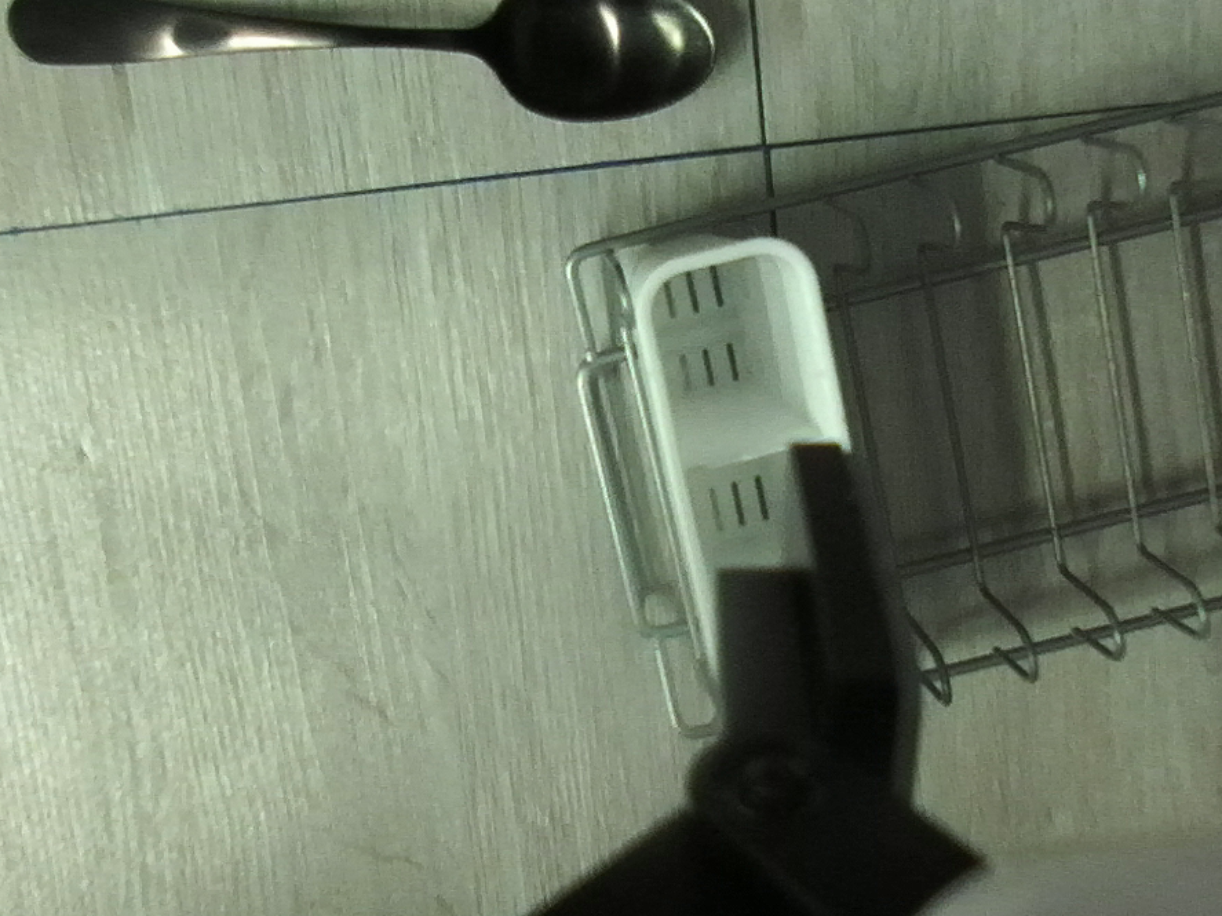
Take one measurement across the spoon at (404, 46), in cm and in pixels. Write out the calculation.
Physical span ≈ 19.5 cm
Opposite edges: (18, 46), (714, 46)
Span in pixels = 714 − 18 = 696 px
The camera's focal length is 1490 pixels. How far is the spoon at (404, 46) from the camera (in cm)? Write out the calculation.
Distance = focal length × physical span / span in pixels = 1490 × 19.5 / 696 = 41.7 cm
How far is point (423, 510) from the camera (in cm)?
45.8
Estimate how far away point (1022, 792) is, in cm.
50.5
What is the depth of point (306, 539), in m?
0.456
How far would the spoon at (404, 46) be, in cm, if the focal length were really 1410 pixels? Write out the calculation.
Distance = focal length × physical span / span in pixels = 1410 × 19.5 / 696 = 39.5 cm
